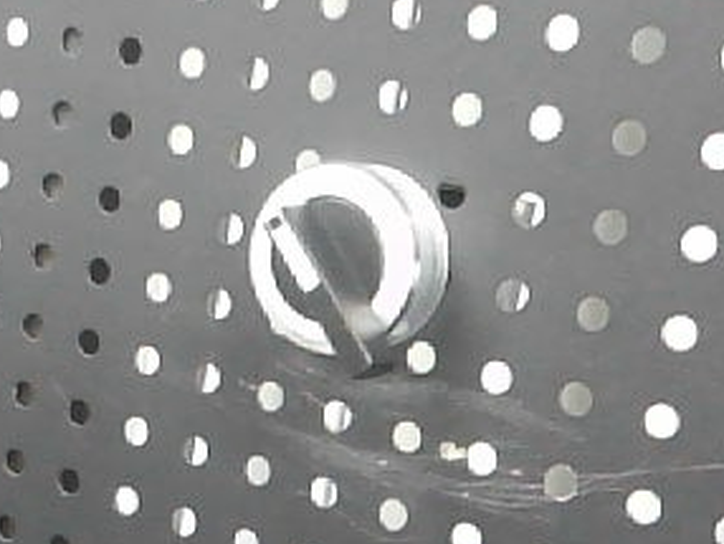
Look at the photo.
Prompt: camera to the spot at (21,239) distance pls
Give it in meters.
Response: 0.292 m

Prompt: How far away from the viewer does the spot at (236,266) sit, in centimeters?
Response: 26.6 cm

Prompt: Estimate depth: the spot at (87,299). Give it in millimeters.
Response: 286 mm

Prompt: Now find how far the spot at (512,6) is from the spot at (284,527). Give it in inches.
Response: 4.6 in

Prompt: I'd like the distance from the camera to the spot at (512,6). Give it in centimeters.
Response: 23.7 cm

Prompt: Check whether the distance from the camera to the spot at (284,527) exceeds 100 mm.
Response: yes

